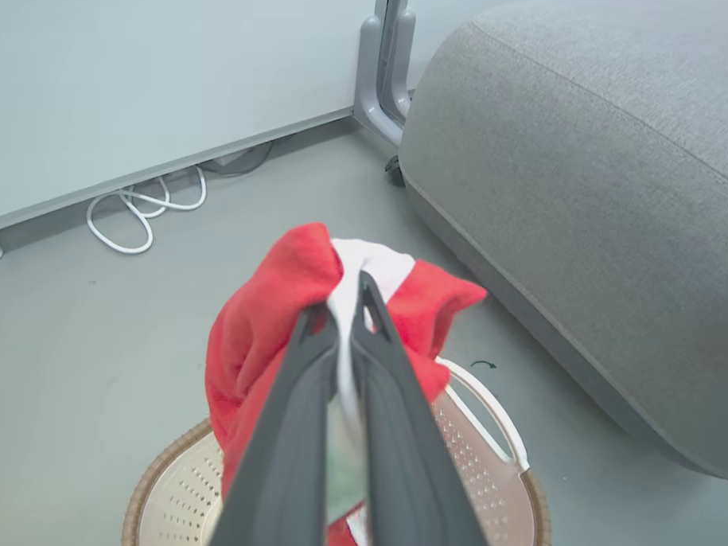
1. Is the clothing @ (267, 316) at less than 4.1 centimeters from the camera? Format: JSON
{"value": false}
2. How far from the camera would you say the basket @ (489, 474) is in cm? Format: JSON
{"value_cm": 35.9}
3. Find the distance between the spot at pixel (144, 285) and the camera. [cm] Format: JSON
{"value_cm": 56.7}
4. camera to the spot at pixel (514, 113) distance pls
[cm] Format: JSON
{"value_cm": 39.7}
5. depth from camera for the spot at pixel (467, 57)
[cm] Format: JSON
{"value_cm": 43.4}
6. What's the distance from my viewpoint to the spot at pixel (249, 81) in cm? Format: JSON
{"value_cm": 59.8}
